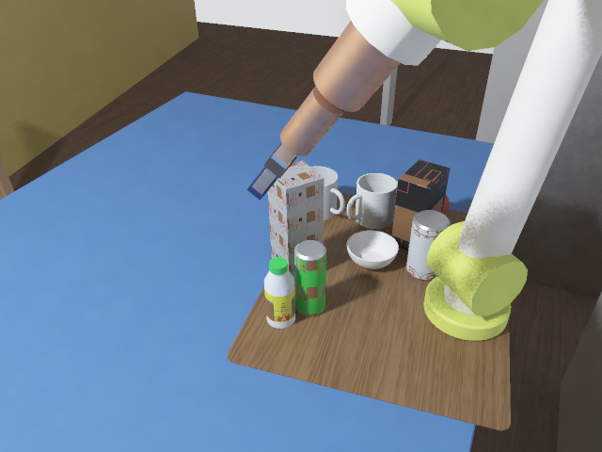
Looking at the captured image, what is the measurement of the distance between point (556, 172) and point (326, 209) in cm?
124.7

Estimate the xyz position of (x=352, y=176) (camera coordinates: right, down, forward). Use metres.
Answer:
(0.131, -0.126, 1.299)

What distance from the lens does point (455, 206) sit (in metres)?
1.180

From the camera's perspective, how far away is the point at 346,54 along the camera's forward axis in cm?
43.3

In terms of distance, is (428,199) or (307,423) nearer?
(307,423)

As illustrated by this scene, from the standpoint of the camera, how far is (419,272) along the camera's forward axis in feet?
3.153

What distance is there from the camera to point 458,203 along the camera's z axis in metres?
1.190

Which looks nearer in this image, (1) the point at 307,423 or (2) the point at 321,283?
(1) the point at 307,423

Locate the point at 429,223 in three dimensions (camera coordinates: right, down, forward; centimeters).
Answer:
(23.0, -0.4, 91.4)

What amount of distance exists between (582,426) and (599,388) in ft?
0.471

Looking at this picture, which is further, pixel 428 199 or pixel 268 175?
pixel 428 199

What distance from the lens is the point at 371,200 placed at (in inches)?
42.18

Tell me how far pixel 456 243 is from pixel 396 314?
17.0 cm

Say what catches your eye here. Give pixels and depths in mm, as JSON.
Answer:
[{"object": "bowl", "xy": [372, 249], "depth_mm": 1042}, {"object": "can", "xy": [310, 277], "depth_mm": 843}, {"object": "mug", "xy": [373, 203], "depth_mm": 1074}, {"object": "box", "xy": [418, 197], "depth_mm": 967}]

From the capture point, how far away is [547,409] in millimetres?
1740

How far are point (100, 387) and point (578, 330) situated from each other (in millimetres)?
1886

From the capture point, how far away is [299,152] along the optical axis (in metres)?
0.501

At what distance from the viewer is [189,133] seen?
4.993 feet
